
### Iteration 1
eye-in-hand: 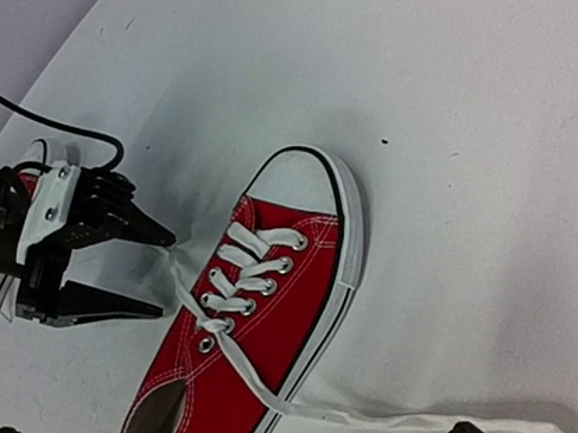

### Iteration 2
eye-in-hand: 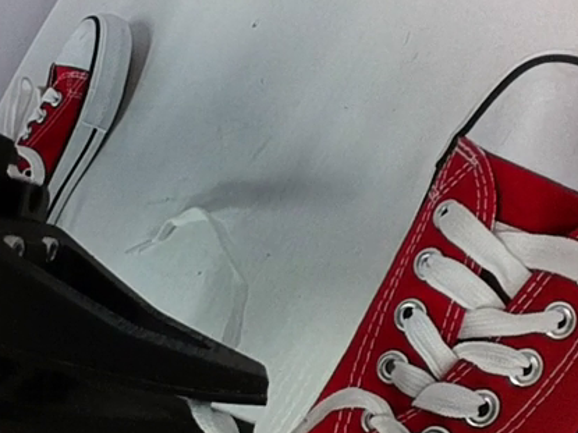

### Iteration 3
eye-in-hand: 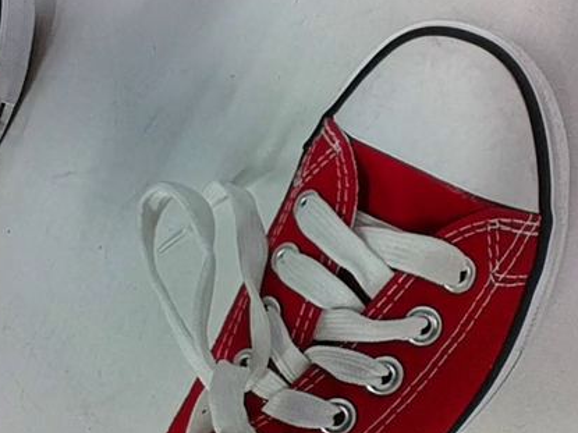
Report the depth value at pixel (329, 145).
139 mm.

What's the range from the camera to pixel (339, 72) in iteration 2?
233 mm.

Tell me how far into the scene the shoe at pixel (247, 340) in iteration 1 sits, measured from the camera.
248 mm.

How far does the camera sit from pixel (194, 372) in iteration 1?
239 mm.

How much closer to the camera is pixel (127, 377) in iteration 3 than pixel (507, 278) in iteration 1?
45 mm.

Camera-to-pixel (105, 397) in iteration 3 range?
219 mm.

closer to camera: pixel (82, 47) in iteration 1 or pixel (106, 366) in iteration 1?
Pixel (106, 366) in iteration 1.

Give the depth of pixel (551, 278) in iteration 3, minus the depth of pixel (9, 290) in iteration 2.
42 mm.

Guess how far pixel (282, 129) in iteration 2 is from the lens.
241 mm.

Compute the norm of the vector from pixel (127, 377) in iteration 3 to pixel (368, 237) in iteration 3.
150 mm.

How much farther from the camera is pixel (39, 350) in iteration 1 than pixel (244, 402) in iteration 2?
271 mm.

